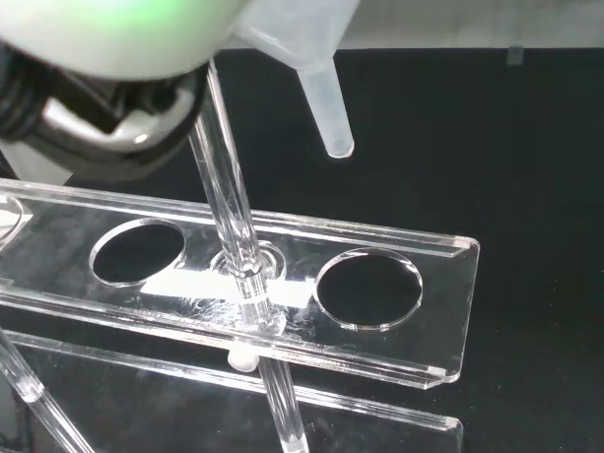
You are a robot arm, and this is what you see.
> Find the depth of the point at (195, 333). Round it. Spell it out.
twenty-five centimetres
> Tell me if the point at (482, 117) is nearer to the camera than 27 centimetres.
no
> Depth of the point at (534, 294) from the viewer? Round it. Spell it out.
forty-six centimetres
> From where the camera stands, is the point at (282, 344) or the point at (459, 97) closer?
the point at (282, 344)
> If I drew a straight line from the point at (482, 117) to the point at (534, 294), how long would it be? Round it. Spell it out.
twenty-six centimetres
> Assess if the point at (226, 68) is at a larger distance from the camera than the point at (241, 249).
yes
> how far the point at (282, 344) from the point at (226, 68)
Round it. Spell it out.
sixty-four centimetres
> Could you tell me how far apart the point at (241, 249) and the point at (459, 97) really are? Round it. Spell it out.
fifty centimetres
